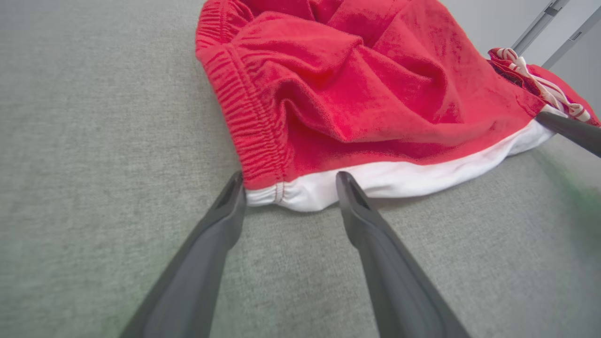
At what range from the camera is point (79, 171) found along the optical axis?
0.100 meters

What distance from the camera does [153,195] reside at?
0.337 ft

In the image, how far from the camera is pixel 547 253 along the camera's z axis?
149 mm

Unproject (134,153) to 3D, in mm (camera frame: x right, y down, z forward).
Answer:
(-82, -5, 113)

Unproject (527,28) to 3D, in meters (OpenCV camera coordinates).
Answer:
(0.905, -0.532, 0.858)

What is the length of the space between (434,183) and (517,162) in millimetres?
131

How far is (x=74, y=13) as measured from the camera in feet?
0.600

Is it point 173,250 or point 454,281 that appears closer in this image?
point 173,250

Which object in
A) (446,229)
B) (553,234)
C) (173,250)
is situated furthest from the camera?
(553,234)

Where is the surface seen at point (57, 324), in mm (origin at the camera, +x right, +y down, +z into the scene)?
(-80, 54, 70)

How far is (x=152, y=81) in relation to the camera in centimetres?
14.7

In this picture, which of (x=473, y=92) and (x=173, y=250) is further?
(x=473, y=92)

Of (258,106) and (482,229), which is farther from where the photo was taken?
(482,229)

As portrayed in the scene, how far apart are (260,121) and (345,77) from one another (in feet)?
0.170

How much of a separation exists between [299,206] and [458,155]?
126mm

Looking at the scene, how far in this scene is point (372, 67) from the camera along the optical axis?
13.1 centimetres

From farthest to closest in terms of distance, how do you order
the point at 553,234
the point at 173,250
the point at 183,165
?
the point at 553,234 → the point at 183,165 → the point at 173,250

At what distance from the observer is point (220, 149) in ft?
0.416

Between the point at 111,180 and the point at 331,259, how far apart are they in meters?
0.107

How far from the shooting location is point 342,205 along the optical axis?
92 millimetres

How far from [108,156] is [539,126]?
34.5 cm

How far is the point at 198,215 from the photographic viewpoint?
103 millimetres

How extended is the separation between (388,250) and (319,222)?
54mm
